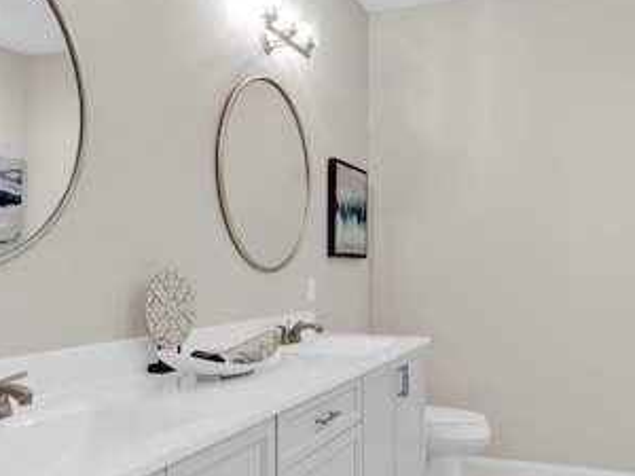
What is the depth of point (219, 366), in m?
1.802
